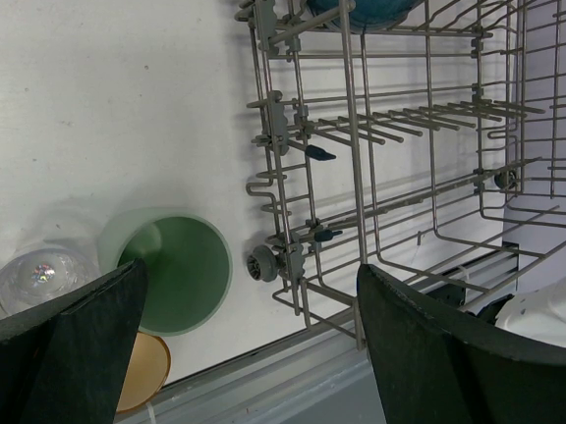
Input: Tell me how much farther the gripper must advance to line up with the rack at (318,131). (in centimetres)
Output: 24.4 cm.
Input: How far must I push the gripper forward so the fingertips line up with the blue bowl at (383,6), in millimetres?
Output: 207 mm.
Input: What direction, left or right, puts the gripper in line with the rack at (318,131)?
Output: Right.
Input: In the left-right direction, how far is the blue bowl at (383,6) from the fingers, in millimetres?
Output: 86 mm right.
